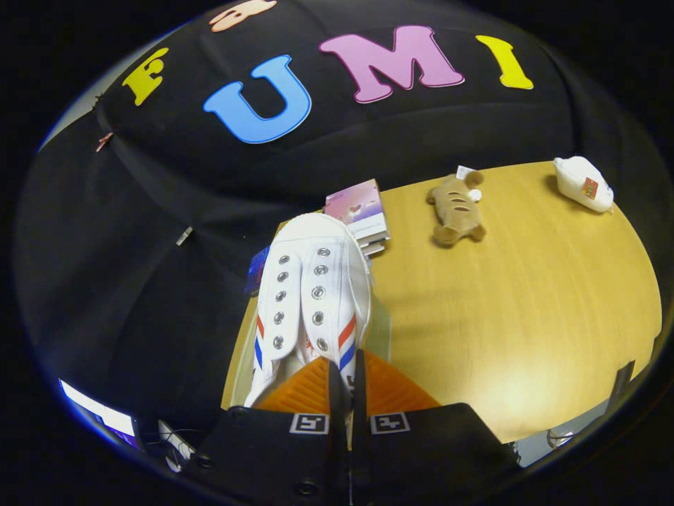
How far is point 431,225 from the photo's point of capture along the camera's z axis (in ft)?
1.787

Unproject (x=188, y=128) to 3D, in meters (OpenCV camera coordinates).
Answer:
(-0.531, -0.509, 0.567)

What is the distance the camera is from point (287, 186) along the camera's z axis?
0.808 metres

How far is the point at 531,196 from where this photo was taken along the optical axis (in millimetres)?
437

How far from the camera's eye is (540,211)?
1.293ft

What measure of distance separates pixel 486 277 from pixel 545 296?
0.135m

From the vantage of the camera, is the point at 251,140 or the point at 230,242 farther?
the point at 230,242

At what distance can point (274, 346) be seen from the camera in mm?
127

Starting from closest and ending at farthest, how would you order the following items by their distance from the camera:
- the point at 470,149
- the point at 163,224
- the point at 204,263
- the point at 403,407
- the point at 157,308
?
the point at 403,407 → the point at 470,149 → the point at 157,308 → the point at 163,224 → the point at 204,263

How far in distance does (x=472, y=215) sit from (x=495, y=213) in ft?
0.344

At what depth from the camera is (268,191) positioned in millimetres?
829

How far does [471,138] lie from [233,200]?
943 mm

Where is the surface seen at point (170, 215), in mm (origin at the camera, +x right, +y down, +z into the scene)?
(-745, -200, 821)

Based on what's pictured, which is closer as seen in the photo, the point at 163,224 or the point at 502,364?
the point at 502,364

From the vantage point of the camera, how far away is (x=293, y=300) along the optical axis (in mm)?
144

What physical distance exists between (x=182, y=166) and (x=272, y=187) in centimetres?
41.1

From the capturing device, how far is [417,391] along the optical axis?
85 millimetres

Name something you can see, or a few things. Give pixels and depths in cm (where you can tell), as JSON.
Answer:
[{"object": "white bottle", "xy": [584, 184]}, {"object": "white canvas shoe", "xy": [309, 288]}, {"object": "brown plush toy", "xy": [456, 207], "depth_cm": 45.5}, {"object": "wooden table", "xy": [512, 316], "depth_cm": 30.0}]
